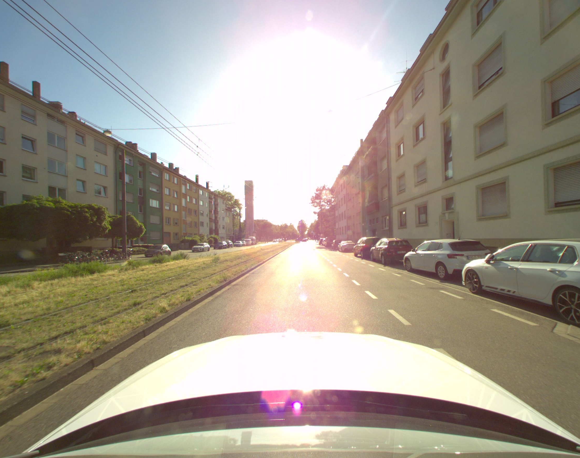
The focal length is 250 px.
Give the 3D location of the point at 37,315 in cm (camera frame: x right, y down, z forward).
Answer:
(-530, 181, 547)

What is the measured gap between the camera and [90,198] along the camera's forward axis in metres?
32.3

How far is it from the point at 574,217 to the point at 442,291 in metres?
5.41

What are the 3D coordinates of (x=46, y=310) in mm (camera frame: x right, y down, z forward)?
(-5526, 1844, 5907)

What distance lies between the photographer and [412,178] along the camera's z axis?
2012 cm

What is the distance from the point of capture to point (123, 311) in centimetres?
558

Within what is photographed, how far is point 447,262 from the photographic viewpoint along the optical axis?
8.67 meters

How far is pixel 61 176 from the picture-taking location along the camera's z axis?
94.3ft

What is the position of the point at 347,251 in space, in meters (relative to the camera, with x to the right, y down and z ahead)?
(6.96, 2.66, 30.38)

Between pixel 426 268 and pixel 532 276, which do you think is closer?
pixel 532 276

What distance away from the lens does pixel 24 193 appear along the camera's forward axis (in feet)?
81.3

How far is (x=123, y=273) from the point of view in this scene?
499 inches

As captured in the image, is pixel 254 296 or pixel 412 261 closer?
pixel 254 296

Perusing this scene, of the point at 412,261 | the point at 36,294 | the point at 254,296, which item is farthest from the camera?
the point at 412,261

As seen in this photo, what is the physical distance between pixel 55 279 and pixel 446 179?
20424 millimetres

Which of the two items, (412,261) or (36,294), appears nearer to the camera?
(36,294)

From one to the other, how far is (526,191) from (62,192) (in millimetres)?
39929

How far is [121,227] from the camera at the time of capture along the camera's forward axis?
29.9 meters

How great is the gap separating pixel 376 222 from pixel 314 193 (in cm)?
4530

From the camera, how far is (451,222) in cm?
1556

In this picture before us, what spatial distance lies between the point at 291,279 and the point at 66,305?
6852 millimetres

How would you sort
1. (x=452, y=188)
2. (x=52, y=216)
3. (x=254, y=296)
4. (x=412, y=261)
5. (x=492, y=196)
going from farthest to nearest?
(x=52, y=216), (x=452, y=188), (x=492, y=196), (x=412, y=261), (x=254, y=296)

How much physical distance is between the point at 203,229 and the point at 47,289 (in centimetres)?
6073
